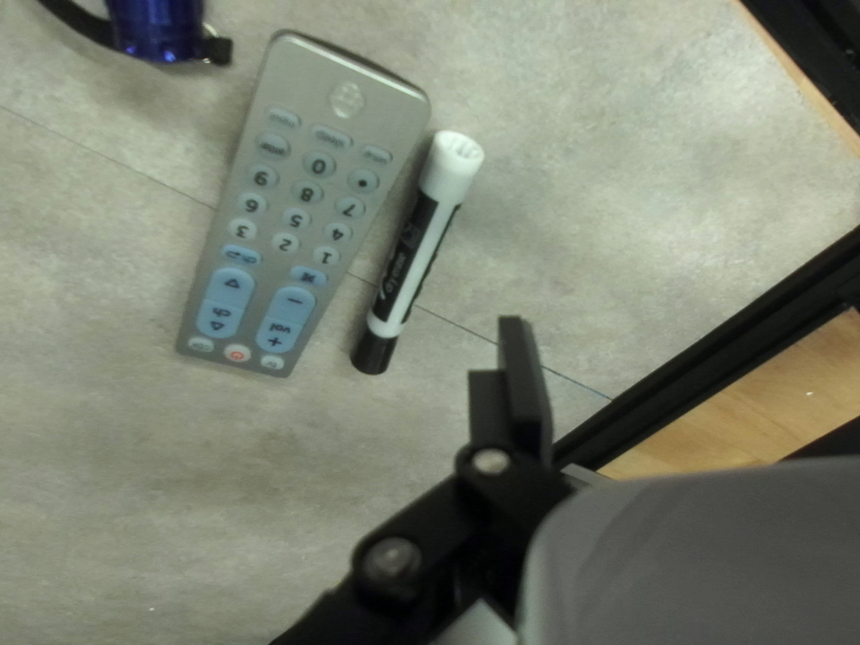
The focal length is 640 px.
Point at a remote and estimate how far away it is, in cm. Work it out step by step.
Position in the image: (336, 115)
Edges: (224, 188), (365, 234)
Size in the image = sqrt((365 - 224)^2 + (234 - 188)^2) = 148 px
True size: about 4.7 cm
Depth = focal length * true size / size in the image = 640 * 4.7 / 148 = 20.3 cm
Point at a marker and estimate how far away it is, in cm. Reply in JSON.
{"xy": [455, 155], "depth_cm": 21.6}
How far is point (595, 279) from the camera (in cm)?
28.5
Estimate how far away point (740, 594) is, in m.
0.07
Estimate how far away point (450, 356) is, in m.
0.32
